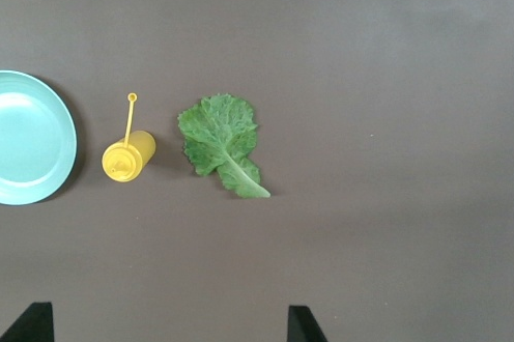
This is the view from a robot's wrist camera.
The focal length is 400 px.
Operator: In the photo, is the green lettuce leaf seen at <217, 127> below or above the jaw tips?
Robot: Above.
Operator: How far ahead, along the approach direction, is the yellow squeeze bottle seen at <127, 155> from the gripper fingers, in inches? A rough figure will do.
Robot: 12 in.
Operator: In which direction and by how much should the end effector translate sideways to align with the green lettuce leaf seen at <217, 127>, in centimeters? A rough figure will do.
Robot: 4 cm right.
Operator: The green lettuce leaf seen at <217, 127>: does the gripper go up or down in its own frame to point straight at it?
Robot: Up.
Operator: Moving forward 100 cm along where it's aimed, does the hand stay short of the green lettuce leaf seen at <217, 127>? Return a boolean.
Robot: False
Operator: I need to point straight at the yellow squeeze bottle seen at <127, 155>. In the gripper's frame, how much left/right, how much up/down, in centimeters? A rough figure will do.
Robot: 7 cm left and 4 cm up.
